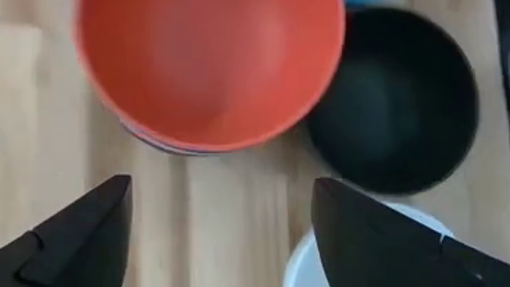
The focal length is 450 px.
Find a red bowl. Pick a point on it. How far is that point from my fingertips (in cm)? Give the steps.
Where the fingertips would meet: pixel (231, 199), depth: about 11.0 cm
Red bowl: pixel (211, 17), depth: about 28.9 cm
Forward = object depth - fingertip depth = 28.9 - 11.0 = 17.9 cm
Right of the fingertips: about 0.4 cm
Down from the fingertips: about -8.5 cm
Distance = sqrt(forward^2 + right^2 + down^2) = sqrt(17.9^2 + 0.4^2 + (-8.5)^2) = 19.8 cm
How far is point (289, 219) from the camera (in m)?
0.402
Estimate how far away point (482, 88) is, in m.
0.447
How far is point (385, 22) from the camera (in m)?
0.374
